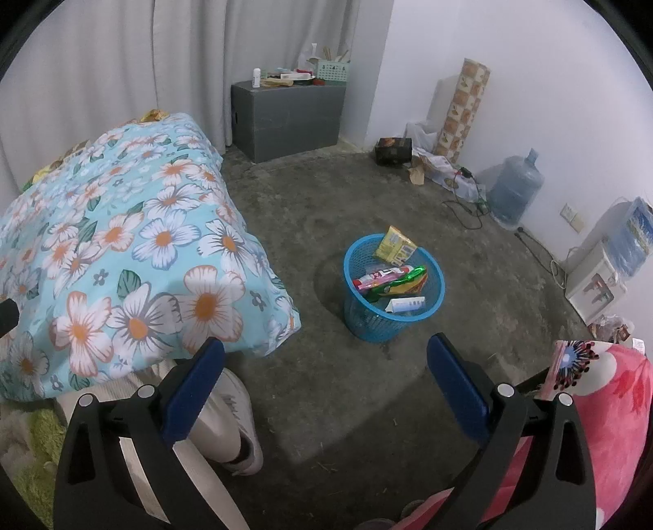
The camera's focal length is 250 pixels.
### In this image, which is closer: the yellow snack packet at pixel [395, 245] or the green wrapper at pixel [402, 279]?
The green wrapper.

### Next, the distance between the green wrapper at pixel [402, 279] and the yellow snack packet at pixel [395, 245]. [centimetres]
15.6cm.

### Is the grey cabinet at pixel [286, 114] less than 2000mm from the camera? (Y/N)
Y.

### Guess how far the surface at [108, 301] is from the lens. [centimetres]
14.3cm.

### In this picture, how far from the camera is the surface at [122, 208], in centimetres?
20.9cm.

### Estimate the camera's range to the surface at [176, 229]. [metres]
0.201m.

